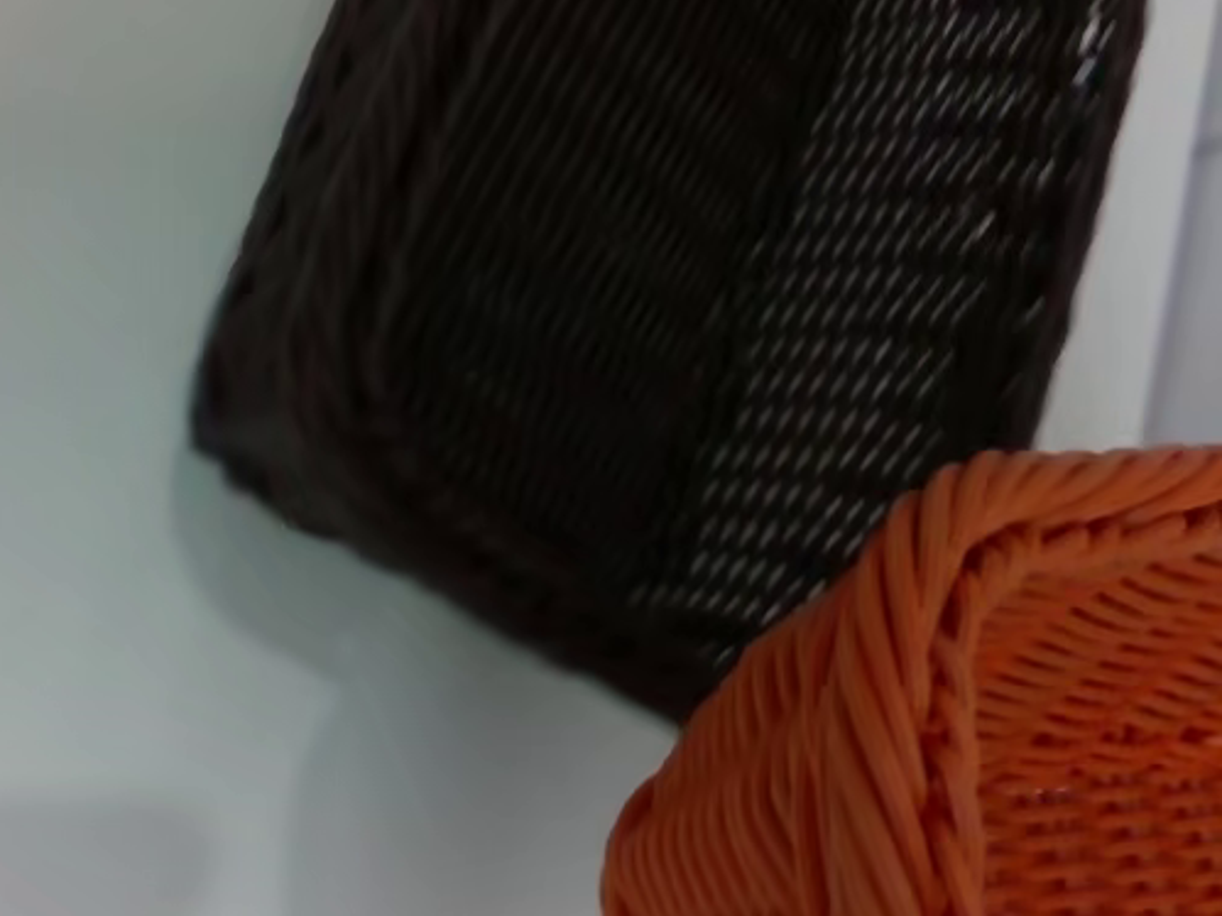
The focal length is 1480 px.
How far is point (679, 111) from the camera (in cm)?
41.9
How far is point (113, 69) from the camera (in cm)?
32.1
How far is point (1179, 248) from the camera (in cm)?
61.4
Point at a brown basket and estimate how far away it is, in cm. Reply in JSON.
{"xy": [669, 233], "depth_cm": 41.7}
